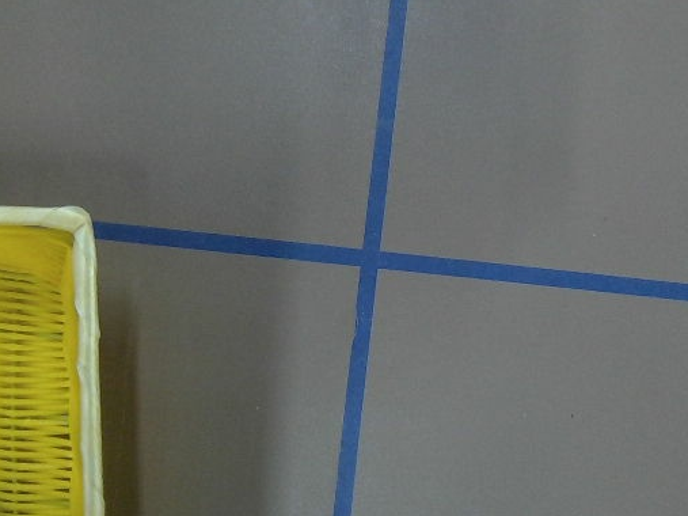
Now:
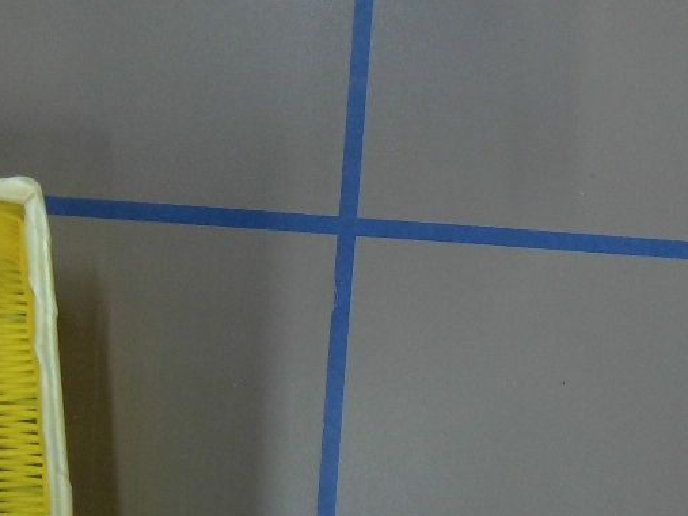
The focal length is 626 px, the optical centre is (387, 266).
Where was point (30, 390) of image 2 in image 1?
[63, 406]
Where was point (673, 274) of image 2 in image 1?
[678, 316]
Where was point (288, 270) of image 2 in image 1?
[312, 299]
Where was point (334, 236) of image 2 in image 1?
[357, 268]
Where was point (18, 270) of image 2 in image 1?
[58, 292]
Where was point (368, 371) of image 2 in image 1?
[384, 398]
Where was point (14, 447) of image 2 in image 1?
[44, 461]
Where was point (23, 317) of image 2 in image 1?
[60, 336]
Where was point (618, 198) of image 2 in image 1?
[627, 241]
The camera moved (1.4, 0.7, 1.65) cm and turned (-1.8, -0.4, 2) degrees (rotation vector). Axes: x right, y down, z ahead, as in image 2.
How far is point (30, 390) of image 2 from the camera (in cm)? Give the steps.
Same point in image 1: (63, 406)
Lens distortion: small
With the camera's turn undone = (63, 406) rotated by (1.8, 0.4, -2) degrees = (75, 396)
Disparity in x = 75 - 30 = 45 px
Pixels from centre = 75 - 387 = -312 px
Depth = (focal length × move right - pixels from centre × move ahead) / disparity = (626 × 1.4 - (-312) × 1.65) / 45 = (876.4 - (-514.8)) / 45 = 1391.2 / 45 = 30.9 cm
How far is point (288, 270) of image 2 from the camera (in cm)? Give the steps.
Same point in image 1: (312, 299)
Lens distortion: small
With the camera's turn undone = (312, 299) rotated by (1.8, 0.4, -2) degrees = (317, 282)
Disparity in x = 317 - 288 = 29 px
Pixels from centre = 317 - 387 = -70 px
Depth = (focal length × move right - pixels from centre × move ahead) / disparity = (626 × 1.4 - (-70) × 1.65) / 29 = (876.4 - (-115.5)) / 29 = 991.9 / 29 = 34.2 cm
